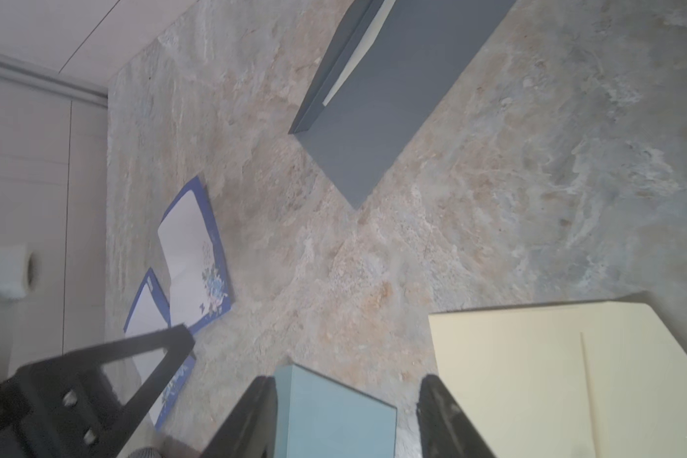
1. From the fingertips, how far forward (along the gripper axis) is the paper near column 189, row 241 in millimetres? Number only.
311
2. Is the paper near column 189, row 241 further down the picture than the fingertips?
no
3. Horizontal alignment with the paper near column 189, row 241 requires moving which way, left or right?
left
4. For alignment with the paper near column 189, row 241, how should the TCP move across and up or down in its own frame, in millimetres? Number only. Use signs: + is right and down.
(-210, 156)
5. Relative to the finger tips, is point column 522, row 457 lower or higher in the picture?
lower
